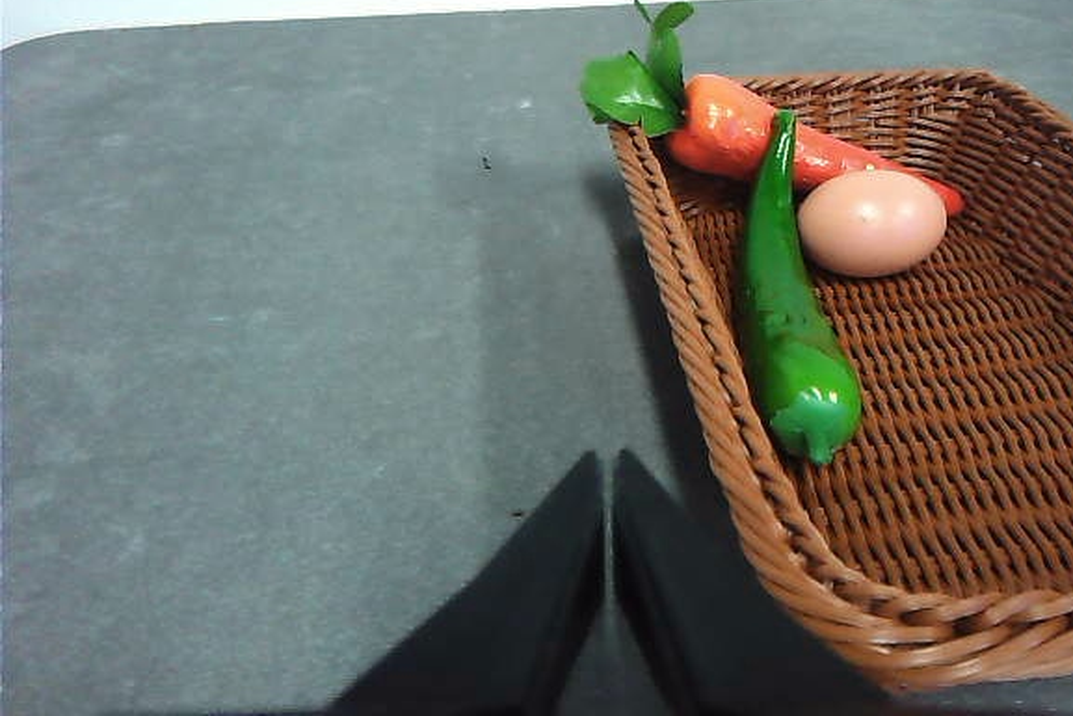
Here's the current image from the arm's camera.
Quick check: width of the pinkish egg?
approx. 2.3 inches
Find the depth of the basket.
approx. 11.1 inches
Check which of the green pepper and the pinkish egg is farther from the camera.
the pinkish egg
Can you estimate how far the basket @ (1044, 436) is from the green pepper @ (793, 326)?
approx. 3.6 inches
